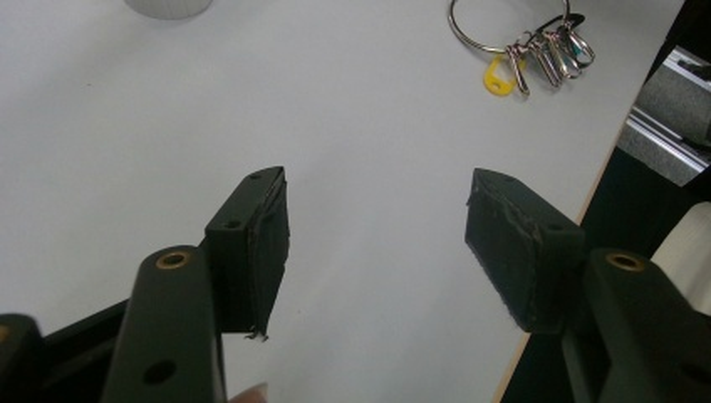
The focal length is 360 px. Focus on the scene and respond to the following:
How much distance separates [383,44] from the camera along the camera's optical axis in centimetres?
25.5

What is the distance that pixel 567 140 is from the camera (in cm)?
25.0

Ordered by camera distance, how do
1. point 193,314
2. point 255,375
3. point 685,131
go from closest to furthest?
point 193,314, point 255,375, point 685,131

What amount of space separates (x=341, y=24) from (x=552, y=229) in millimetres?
225

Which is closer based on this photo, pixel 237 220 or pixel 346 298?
pixel 237 220

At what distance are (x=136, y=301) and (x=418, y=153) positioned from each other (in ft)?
0.610

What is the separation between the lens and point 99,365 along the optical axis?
65 mm

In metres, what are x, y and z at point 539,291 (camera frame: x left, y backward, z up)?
(-0.041, -0.081, -0.020)

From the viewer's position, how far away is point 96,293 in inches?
6.54

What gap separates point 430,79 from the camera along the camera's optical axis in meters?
0.249

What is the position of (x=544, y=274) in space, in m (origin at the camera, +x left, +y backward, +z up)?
(-0.042, -0.079, -0.016)

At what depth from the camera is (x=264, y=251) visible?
8.6 cm

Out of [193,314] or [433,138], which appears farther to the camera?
[433,138]

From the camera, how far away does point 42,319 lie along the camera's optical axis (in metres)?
0.159

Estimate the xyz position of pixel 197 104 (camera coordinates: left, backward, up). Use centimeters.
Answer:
(9.2, -21.3, 5.6)

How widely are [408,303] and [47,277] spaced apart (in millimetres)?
172

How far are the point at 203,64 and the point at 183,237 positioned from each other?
111mm

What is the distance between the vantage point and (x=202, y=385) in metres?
0.048

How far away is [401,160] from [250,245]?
0.515 ft

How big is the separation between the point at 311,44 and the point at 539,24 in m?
0.188

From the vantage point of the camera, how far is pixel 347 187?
0.208 meters

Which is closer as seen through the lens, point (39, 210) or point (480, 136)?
point (39, 210)

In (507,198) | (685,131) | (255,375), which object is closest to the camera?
(507,198)
